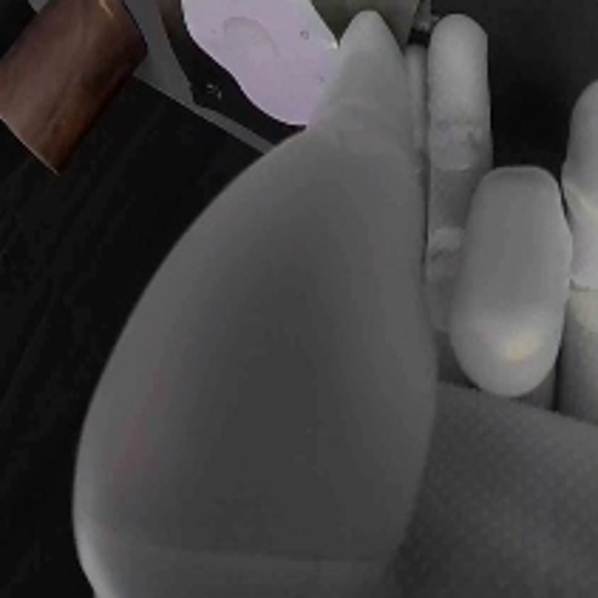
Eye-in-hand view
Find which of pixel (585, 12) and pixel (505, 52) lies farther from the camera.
Pixel (505, 52), it's more distant.
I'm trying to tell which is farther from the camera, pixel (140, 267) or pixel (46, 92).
Pixel (140, 267).
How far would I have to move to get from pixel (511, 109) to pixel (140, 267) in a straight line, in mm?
I get 735 mm.
